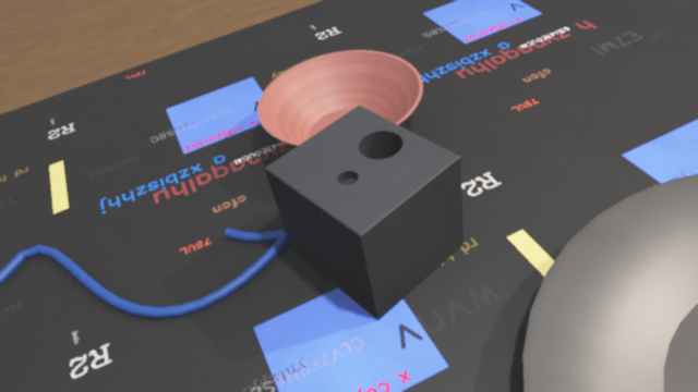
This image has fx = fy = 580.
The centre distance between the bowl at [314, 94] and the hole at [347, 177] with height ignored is 10.6cm.
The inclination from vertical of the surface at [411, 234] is 0 deg.
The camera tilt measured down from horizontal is 43 deg.
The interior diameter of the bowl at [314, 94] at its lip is 9.4cm.
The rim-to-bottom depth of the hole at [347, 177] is 0.5cm.
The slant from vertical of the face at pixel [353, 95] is 44 deg.
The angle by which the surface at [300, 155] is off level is 0 deg.
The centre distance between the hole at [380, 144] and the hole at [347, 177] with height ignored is 2.4cm.
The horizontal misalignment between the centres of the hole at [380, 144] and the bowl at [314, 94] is 8.9cm.
